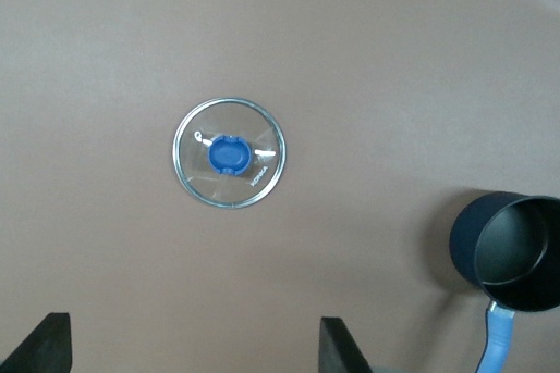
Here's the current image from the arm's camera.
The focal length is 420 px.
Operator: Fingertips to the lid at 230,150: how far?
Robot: About 17.6 inches.
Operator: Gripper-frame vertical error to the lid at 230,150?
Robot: Up by 2.7 inches.
